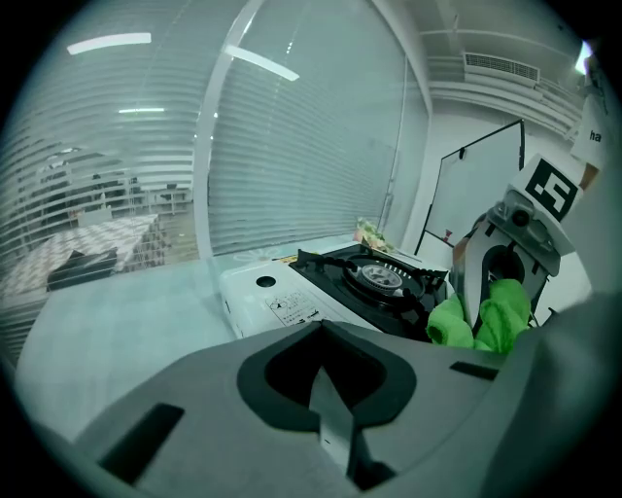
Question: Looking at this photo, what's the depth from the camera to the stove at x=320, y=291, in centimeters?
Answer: 16.5 cm

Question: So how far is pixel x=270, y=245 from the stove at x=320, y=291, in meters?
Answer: 0.345 m

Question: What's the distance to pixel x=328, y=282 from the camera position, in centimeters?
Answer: 18.6 cm

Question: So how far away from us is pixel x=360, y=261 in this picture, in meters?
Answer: 0.265 m

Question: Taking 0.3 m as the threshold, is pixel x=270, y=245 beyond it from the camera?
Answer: yep

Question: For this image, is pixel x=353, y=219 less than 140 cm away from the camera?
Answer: yep

